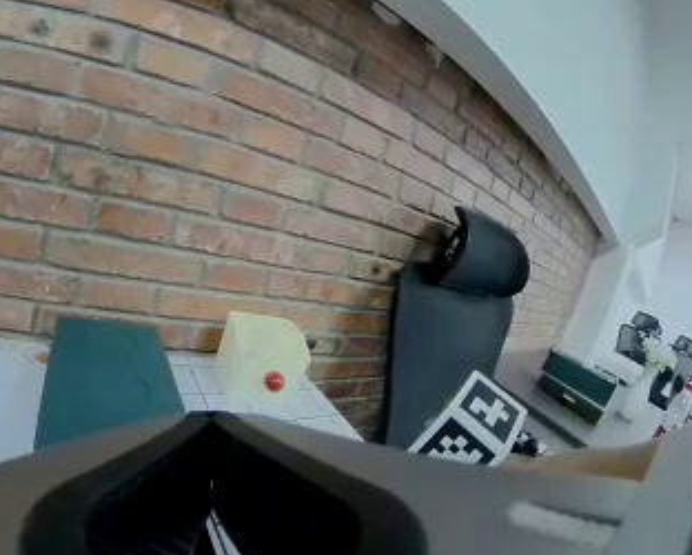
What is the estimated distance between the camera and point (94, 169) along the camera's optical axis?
33.4 cm

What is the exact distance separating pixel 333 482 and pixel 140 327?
0.449m

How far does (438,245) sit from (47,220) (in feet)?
2.660

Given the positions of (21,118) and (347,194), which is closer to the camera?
(21,118)

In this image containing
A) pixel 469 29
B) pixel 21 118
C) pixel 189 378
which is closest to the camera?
pixel 21 118

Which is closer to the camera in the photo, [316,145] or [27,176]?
[27,176]

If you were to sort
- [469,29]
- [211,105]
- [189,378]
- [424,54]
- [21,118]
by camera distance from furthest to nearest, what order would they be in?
[424,54] → [469,29] → [189,378] → [211,105] → [21,118]

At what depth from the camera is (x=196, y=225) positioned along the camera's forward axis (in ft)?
1.498

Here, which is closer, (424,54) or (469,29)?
(469,29)

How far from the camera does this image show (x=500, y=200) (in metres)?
0.995

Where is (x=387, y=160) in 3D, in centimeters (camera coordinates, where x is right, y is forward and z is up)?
(8.7, 65.9, 22.2)

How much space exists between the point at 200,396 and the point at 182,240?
23.5 centimetres

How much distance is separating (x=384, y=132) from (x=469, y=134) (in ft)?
0.957

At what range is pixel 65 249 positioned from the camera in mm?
341

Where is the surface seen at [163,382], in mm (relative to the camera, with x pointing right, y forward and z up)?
(-198, 336, -127)

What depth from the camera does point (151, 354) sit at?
1.223 ft

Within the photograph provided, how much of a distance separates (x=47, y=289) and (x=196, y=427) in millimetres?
438

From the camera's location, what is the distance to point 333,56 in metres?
0.510

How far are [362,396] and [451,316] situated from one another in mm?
307

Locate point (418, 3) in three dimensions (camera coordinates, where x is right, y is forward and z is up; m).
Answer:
(0.151, 0.471, 0.424)

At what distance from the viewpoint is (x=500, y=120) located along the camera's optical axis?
883 millimetres

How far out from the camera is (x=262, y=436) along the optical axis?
0.092 meters

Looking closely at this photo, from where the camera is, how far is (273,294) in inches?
23.39
